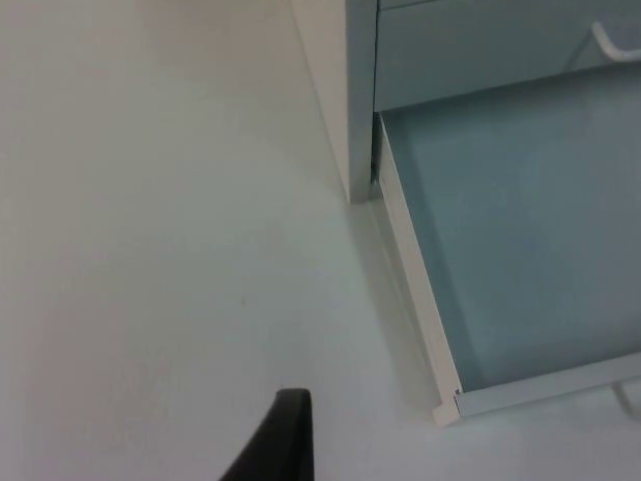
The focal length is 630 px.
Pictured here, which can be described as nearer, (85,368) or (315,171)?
(85,368)

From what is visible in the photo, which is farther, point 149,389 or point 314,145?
point 314,145

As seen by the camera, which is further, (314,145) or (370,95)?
(314,145)

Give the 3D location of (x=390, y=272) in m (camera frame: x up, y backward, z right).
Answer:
(-0.022, -0.439, 0.049)

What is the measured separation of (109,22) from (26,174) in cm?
16.5

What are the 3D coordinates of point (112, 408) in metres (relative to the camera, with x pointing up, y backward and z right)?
(-0.106, -0.402, -0.131)

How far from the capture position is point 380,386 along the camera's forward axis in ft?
1.315

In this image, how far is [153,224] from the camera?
0.467 m

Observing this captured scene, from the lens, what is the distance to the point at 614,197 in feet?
1.480

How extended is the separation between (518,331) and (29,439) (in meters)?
0.312

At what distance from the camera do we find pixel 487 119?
45.9 centimetres

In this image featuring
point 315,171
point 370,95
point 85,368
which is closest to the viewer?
point 370,95

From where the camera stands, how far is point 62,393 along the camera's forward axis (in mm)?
408

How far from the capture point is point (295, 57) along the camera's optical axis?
1.776ft

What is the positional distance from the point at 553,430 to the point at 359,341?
0.129 m

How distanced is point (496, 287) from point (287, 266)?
0.143 m

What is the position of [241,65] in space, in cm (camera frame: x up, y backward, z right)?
(14.7, -54.0, -6.6)

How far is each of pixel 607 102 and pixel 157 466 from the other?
39.1cm

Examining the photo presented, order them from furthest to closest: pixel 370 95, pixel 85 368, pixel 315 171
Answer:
pixel 315 171, pixel 85 368, pixel 370 95

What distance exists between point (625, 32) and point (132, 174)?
0.348 m

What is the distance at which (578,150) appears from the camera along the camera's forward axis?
458 millimetres

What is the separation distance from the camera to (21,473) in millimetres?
385

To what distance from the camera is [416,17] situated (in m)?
0.320
